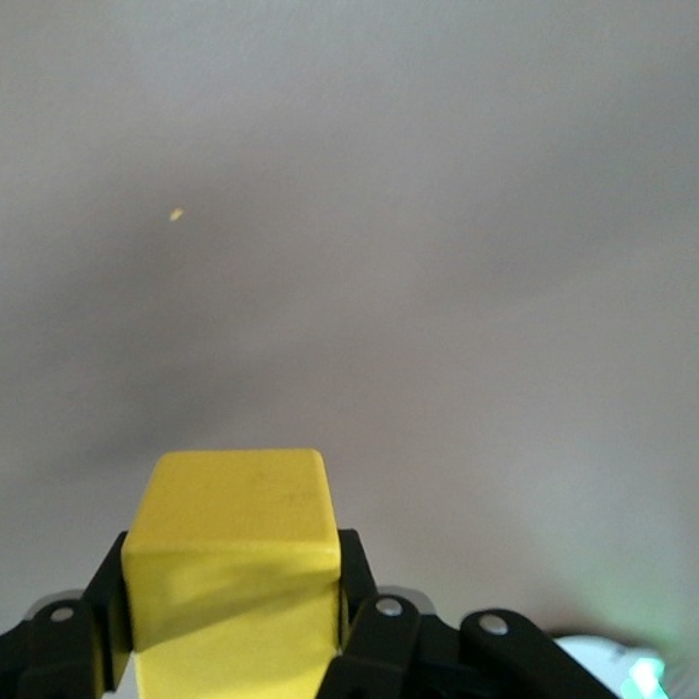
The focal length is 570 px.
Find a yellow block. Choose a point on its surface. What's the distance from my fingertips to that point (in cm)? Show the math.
Where the fingertips would meet: pixel (238, 556), depth ≈ 16.4 cm
Yellow block: pixel (232, 546), depth ≈ 12.4 cm
Ahead = object depth − fingertip depth = 12.4 − 16.4 = -4.0 cm
Right of the fingertips ≈ 0.1 cm
Down from the fingertips ≈ -1.7 cm
Total distance = √(ahead² + right² + down²) = √((-4.0)² + 0.1² + (-1.7)²) = 4.3 cm
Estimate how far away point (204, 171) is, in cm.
29.7
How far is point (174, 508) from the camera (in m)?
0.138
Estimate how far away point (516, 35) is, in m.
0.277
